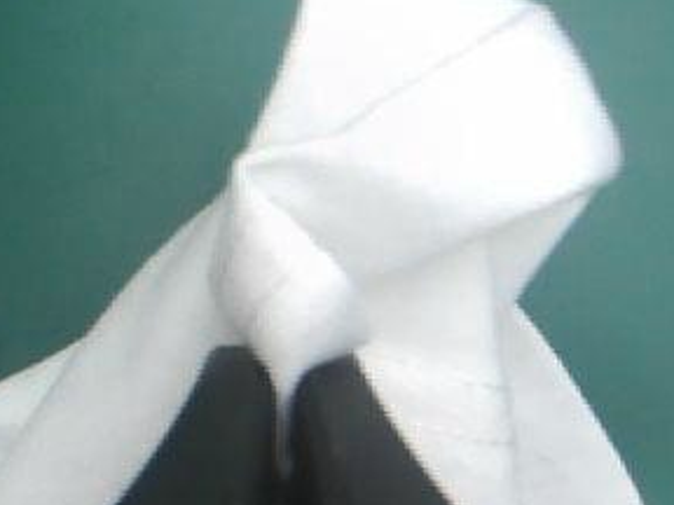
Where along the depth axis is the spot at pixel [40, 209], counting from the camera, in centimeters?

19.0cm

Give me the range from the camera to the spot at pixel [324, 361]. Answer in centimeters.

11.5cm

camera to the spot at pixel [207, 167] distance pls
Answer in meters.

0.189m

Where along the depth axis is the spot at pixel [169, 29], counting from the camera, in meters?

0.189m

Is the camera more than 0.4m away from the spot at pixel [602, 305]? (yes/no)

no

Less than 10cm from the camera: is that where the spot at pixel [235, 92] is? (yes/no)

no

